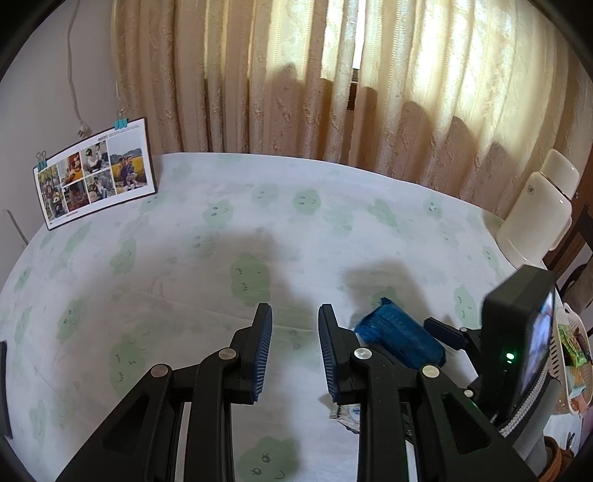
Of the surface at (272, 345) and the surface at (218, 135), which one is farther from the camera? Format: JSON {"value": "surface at (218, 135)"}
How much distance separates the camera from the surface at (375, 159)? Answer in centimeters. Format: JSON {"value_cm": 72.0}
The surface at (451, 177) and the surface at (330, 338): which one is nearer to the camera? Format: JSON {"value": "surface at (330, 338)"}
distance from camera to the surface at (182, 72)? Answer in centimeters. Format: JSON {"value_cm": 57.6}
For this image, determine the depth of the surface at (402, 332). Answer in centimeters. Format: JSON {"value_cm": 18.7}
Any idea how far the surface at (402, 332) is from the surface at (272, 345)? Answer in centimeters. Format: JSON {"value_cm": 12.1}
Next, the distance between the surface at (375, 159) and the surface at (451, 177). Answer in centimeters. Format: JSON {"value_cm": 38.7}
